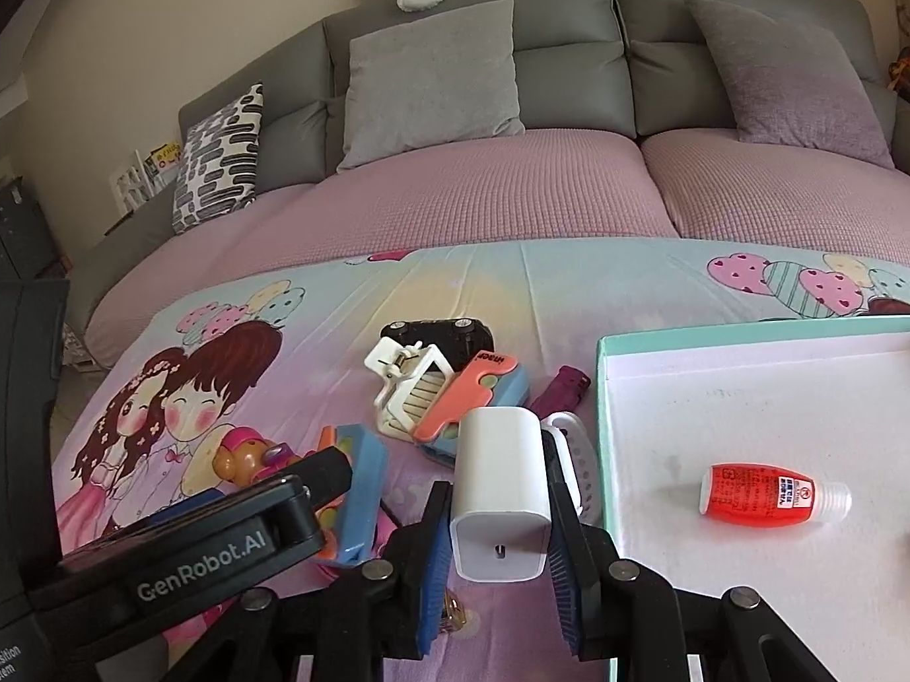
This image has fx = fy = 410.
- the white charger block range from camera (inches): 4.2
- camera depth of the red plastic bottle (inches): 5.3
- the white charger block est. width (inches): 1.0
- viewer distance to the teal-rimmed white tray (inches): 7.7
